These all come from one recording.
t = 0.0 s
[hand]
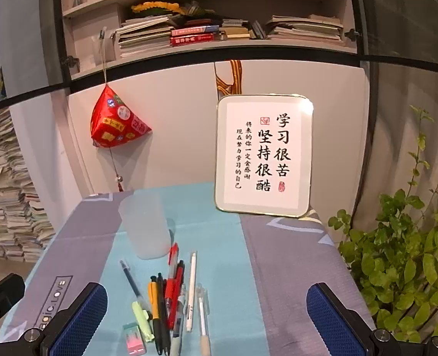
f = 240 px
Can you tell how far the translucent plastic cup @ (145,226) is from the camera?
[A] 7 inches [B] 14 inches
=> [B] 14 inches
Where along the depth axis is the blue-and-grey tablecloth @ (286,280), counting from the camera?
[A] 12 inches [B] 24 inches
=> [A] 12 inches
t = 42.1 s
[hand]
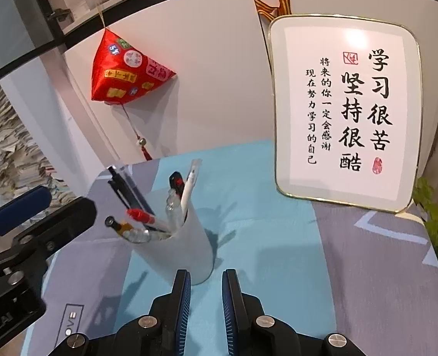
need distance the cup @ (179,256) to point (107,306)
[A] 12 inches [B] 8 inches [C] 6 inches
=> [C] 6 inches
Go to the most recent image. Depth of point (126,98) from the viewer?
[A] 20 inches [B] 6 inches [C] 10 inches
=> [A] 20 inches
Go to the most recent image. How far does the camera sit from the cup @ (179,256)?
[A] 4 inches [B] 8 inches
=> [B] 8 inches
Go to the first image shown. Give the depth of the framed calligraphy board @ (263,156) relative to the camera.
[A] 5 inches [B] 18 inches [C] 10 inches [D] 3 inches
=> [B] 18 inches
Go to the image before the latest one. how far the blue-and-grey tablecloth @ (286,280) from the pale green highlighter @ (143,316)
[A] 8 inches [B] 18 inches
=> [A] 8 inches
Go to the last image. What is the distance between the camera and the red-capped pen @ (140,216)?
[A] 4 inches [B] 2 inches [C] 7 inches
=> [C] 7 inches
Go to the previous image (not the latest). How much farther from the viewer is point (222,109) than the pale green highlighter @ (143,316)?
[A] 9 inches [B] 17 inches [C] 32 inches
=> [A] 9 inches
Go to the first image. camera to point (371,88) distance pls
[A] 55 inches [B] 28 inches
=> [B] 28 inches
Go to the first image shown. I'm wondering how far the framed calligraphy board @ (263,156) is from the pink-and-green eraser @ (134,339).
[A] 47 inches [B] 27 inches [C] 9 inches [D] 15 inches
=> [D] 15 inches
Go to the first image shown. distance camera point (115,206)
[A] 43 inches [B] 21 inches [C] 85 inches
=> [B] 21 inches
